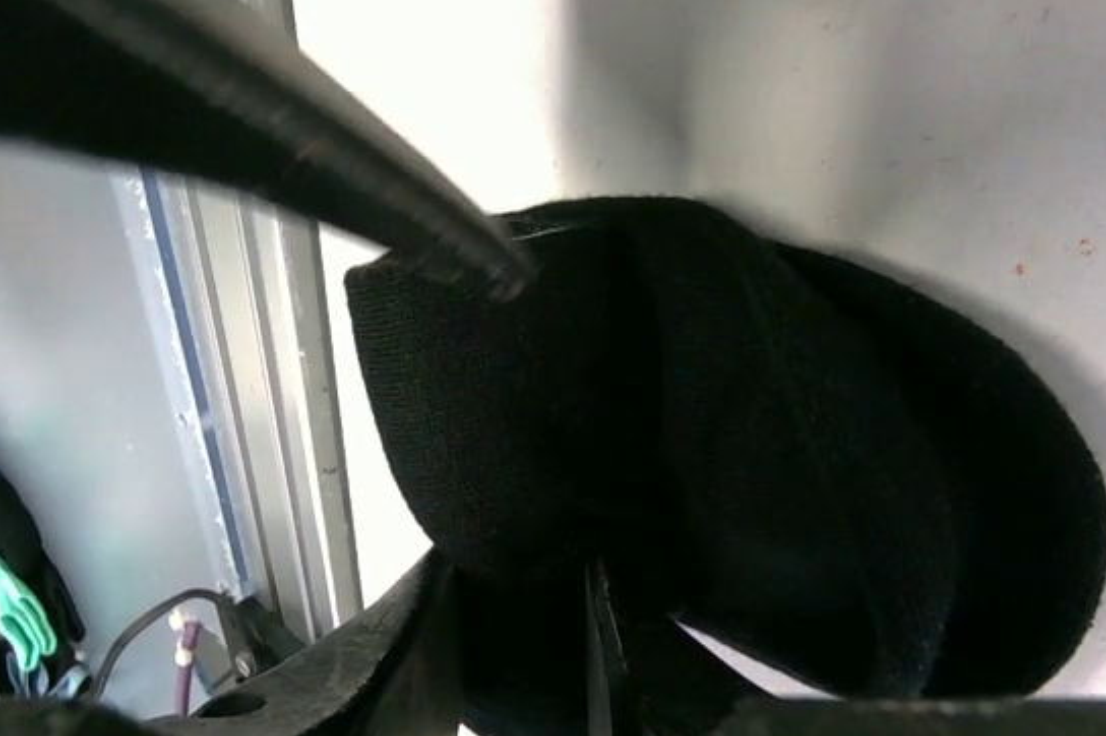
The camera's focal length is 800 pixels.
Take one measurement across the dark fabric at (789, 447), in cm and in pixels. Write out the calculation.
Real span ≈ 9.1 cm
Opposite edges: (408, 501), (1060, 410)
Apparent span = √((1060 − 408)² + (501 − 410)²) = 658 px
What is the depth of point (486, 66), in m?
0.14
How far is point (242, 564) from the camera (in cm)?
32.8
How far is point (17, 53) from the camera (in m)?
0.04
